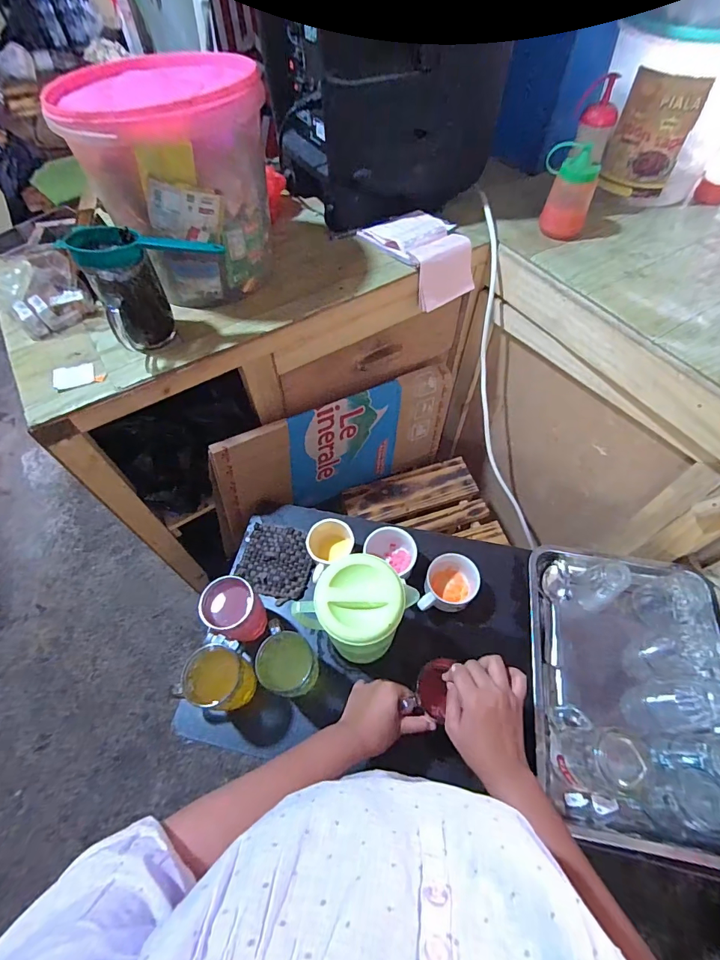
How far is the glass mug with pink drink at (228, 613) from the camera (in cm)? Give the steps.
Edges: (197, 610), (266, 610)
Physical size ≈ 10.2 cm
Apparent size = 266 - 197 = 69 px
Focal length ≈ 420 px
Depth = focal length * physical size / apparent size = 420 * 10.2 / 69 = 62.1 cm
